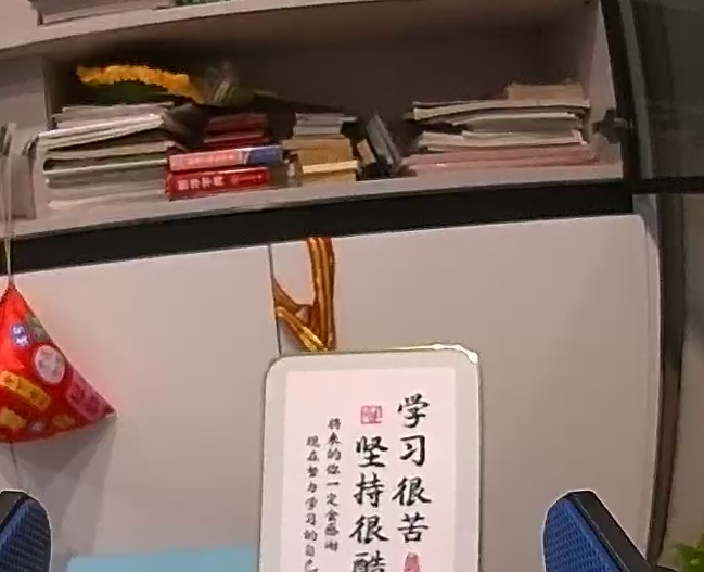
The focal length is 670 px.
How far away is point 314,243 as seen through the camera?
2.742 feet

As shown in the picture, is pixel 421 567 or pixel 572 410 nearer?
pixel 421 567

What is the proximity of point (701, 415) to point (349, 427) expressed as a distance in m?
0.640

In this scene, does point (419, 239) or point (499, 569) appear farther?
point (499, 569)

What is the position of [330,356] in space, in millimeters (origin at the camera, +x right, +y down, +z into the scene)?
(-19, 62, 588)

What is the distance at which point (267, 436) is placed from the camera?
0.578 metres

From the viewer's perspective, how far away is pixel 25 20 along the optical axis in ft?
2.794

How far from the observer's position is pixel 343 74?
1077 millimetres

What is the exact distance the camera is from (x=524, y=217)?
0.885 m

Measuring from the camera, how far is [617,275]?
88.1cm

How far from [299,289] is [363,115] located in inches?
13.70

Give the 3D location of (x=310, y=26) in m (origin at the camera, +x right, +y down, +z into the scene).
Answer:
(-0.057, -0.387, 0.945)

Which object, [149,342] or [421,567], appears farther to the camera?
[149,342]

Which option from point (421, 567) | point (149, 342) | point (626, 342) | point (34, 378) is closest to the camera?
point (421, 567)

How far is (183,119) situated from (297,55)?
9.76 inches

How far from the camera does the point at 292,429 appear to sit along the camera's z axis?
57.6 centimetres

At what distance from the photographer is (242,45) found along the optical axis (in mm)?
999

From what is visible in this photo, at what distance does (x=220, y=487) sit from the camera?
33.94 inches

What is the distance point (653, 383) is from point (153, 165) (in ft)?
2.539

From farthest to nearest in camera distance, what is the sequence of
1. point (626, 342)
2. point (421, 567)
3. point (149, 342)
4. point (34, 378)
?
point (626, 342), point (149, 342), point (34, 378), point (421, 567)

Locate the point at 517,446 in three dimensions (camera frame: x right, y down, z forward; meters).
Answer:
(0.234, 0.222, 0.897)

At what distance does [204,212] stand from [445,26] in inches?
19.70

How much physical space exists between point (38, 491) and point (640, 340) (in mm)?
884
